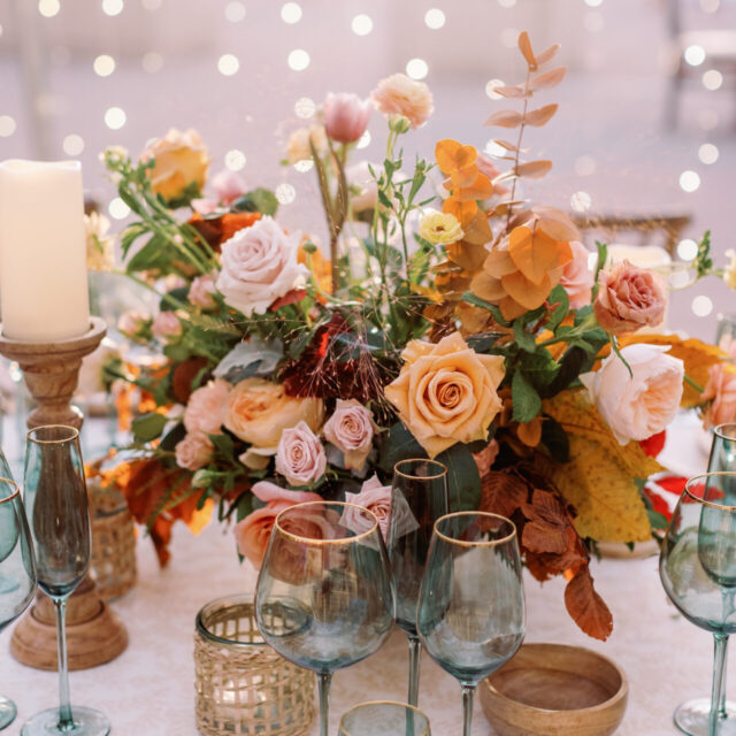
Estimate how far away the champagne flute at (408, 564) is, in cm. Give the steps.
Edge pixels: (429, 460), (408, 702)
Actual size ~ 19.5 cm
Size in pixels = sqrt((429 - 408)**2 + (702 - 460)**2) = 243 px
Focal length ~ 1000 px
Distance from the camera = focal length * actual size / size in pixels = 1000 * 19.5 / 243 = 80.2 cm
